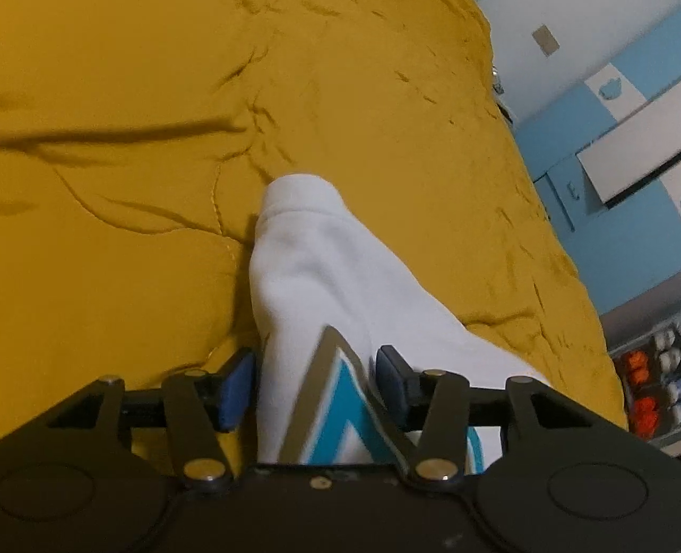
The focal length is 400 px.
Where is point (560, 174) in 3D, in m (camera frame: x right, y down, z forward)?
(0.989, -0.443, 1.531)

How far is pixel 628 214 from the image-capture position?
1218 millimetres

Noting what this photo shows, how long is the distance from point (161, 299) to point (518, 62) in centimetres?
192.1

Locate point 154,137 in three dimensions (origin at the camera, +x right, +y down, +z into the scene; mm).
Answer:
(-86, -64, 160)

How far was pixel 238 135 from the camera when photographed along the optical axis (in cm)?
20.2

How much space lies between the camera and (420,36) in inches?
28.57

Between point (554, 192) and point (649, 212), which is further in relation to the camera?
point (554, 192)

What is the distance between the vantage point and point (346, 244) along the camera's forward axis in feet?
0.53

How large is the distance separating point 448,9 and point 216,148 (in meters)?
1.21

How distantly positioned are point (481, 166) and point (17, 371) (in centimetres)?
51.6

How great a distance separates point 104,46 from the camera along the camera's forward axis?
0.521 feet

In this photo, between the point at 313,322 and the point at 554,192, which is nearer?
the point at 313,322

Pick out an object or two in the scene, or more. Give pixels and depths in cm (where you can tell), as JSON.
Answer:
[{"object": "small white garment", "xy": [311, 275], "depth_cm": 14.2}, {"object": "storage rack", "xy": [666, 376]}, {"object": "mustard-yellow bedspread", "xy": [72, 74], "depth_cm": 13.8}]

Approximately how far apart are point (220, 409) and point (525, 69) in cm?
197.8

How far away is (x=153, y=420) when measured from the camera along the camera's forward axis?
0.283ft

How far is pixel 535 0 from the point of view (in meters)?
1.23

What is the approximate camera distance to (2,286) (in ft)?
0.30

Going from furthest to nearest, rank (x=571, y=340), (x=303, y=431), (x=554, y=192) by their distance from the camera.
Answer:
(x=554, y=192) > (x=571, y=340) > (x=303, y=431)
